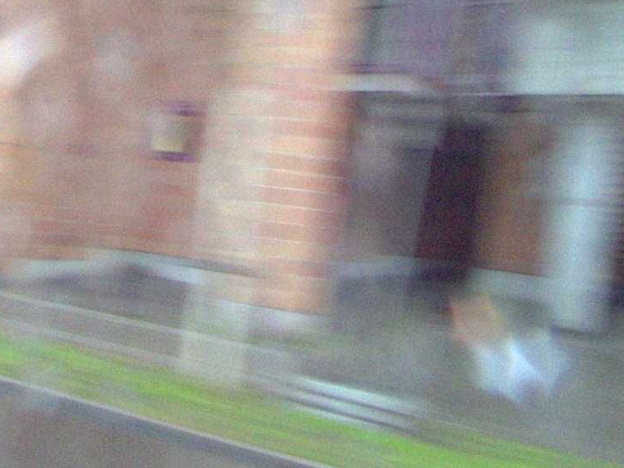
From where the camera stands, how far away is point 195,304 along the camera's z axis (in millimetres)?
12066

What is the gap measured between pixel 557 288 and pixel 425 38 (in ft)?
26.3

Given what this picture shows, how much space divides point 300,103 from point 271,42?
808 millimetres

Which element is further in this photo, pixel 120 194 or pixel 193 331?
pixel 120 194

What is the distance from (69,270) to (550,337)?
7343mm

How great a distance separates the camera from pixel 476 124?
17483 mm

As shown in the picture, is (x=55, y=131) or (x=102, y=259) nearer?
(x=55, y=131)

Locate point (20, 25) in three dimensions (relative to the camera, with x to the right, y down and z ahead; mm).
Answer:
(-4099, -2862, 11319)

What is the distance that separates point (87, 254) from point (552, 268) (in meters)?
8.77

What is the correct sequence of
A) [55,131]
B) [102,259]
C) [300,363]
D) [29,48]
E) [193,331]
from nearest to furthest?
[300,363] → [193,331] → [29,48] → [55,131] → [102,259]

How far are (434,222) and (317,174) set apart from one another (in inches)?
406

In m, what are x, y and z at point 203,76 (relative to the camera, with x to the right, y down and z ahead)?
(-1.86, -2.58, 14.21)

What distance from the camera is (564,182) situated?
17.0 metres

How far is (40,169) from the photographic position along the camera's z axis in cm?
1213

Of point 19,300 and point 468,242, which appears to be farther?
point 468,242

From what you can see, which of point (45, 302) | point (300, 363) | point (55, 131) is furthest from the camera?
point (55, 131)

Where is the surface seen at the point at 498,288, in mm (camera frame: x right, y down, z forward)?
(3506, 1006, 17518)

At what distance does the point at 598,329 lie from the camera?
14.8 metres

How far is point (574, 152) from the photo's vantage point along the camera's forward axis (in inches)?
552

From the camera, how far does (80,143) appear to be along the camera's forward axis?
12969 millimetres

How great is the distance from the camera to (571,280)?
13916 millimetres

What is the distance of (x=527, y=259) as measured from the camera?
1723 centimetres

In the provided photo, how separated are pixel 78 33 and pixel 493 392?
7878 mm
